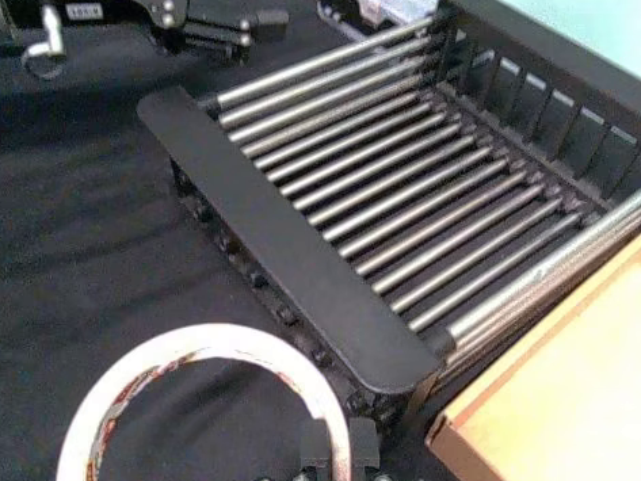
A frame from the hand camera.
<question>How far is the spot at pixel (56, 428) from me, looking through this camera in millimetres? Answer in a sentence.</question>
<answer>The distance between the camera and the spot at pixel (56, 428) comes out to 262 millimeters.</answer>
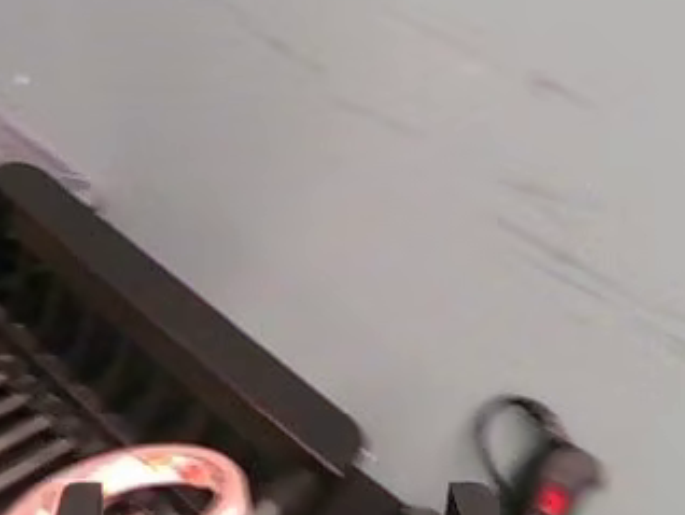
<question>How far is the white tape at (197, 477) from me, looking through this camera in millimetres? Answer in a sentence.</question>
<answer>The distance between the camera and the white tape at (197, 477) comes out to 340 millimeters.</answer>
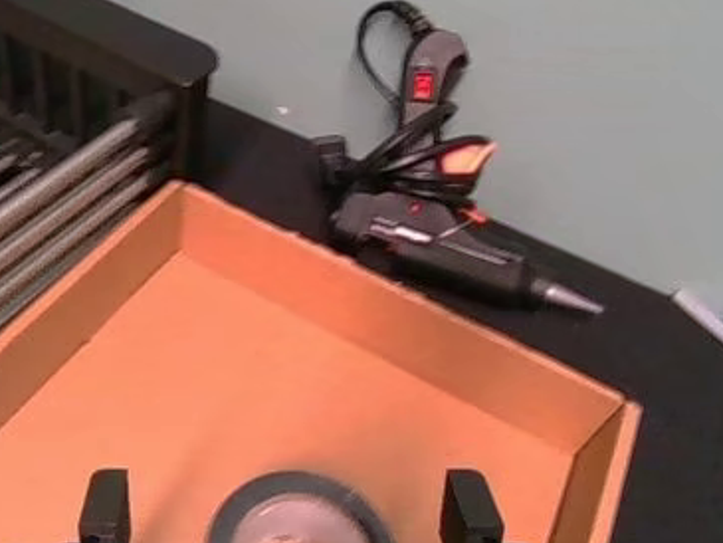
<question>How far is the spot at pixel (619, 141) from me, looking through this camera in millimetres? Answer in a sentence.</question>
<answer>The distance between the camera and the spot at pixel (619, 141) comes out to 360 millimeters.</answer>
